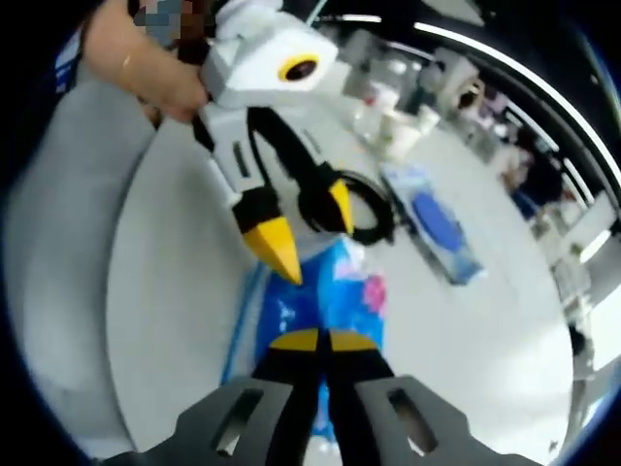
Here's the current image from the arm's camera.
[request] Roughly how far is the blue bag @ x=313, y=299 from the point at x=405, y=233 in the actual scene? Measure in cm. Return JSON.
[reply] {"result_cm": 16.8}
[request] The point at x=451, y=340 to the point at x=210, y=301, how far? Measure in cm. Return JSON.
[reply] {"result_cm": 24.3}
[request] Quick one: the blue bag @ x=313, y=299 nearer the lens than the point at x=411, y=256? Return JSON.
[reply] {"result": true}
[request] What's the distance to the point at x=172, y=226 from the camera position? Measure in cm. Return JSON.
[reply] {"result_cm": 16.2}
[request] If I'm looking through this camera, how far away is the point at x=405, y=233? Measure in cm. Return JSON.
[reply] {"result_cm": 24.3}
[request] By what amount is the point at x=451, y=340 deeper than the point at x=325, y=315? Measure in cm. Return JSON.
[reply] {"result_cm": 5.4}
[request] Check whether the distance from the camera to the point at x=440, y=94 exceeds 400 cm. Return JSON.
[reply] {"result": false}
